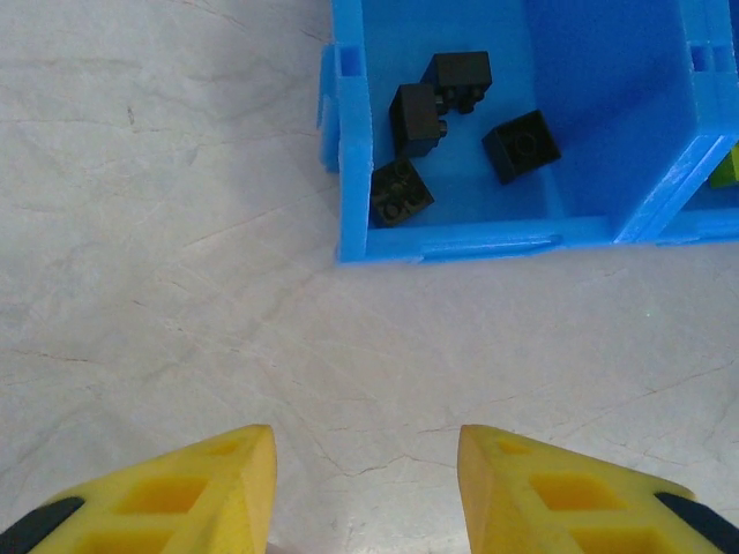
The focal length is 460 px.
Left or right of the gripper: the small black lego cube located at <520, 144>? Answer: Right.
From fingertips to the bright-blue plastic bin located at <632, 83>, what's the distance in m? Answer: 0.205 m.
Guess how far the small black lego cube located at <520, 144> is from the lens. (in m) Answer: 0.266 m.
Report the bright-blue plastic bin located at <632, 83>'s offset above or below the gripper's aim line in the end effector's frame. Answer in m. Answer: 0.063 m up.
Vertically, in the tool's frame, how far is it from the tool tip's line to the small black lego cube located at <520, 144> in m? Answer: 0.026 m up.
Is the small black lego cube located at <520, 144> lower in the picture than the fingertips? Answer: No.
